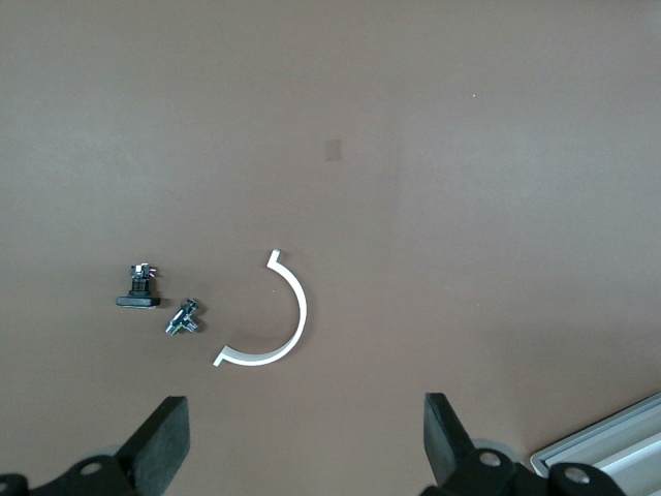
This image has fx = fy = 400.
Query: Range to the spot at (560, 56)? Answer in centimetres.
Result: around 55.8 centimetres
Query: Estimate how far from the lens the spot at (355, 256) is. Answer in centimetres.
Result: around 59.0 centimetres
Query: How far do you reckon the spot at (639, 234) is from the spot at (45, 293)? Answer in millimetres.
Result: around 889 millimetres
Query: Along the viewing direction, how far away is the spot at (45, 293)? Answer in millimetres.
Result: around 595 millimetres
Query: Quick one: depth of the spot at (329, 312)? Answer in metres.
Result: around 0.599 metres
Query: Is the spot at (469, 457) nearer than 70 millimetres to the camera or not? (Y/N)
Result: N
